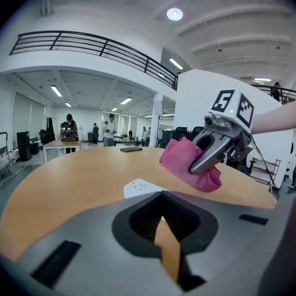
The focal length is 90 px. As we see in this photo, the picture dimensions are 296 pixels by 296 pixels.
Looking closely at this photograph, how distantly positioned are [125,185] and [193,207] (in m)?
0.207

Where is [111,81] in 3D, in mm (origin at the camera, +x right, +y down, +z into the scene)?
(-1287, -2231, 2486)

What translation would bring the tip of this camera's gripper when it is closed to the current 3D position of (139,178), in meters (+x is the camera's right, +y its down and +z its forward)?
(-0.053, 0.045, 0.169)

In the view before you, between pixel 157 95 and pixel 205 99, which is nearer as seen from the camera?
pixel 205 99

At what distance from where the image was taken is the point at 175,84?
3273 millimetres

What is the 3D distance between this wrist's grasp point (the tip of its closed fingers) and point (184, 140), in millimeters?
102

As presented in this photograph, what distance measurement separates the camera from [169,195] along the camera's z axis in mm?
90

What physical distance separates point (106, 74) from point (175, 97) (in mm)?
2660

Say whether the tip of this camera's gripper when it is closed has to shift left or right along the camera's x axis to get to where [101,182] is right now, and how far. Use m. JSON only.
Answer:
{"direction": "left", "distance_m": 0.160}

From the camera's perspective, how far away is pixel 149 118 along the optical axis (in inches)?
207.78

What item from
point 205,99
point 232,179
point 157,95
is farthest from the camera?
point 157,95

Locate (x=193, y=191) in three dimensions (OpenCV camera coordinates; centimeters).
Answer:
(12.3, 12.5, 21.1)

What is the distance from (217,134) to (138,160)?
14.45 inches

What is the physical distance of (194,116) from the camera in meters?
2.579

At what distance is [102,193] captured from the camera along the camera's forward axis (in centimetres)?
19.1

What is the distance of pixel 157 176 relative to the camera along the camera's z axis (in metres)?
0.300

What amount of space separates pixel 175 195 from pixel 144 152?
55.9cm

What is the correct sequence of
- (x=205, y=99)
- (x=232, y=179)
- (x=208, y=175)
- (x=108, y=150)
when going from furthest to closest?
1. (x=205, y=99)
2. (x=108, y=150)
3. (x=232, y=179)
4. (x=208, y=175)

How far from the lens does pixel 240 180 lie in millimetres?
245

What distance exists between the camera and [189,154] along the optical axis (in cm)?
15.9

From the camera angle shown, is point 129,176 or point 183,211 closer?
point 183,211

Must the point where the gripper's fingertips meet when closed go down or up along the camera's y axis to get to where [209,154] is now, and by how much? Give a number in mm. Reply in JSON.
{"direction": "up", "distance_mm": 41}

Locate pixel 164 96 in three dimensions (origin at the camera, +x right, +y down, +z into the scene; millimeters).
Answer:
(589, -2005, 3038)

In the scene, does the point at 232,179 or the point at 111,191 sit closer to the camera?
the point at 111,191

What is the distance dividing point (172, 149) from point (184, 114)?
3259 millimetres

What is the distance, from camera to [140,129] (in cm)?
534.7

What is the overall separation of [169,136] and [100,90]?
3.378 metres
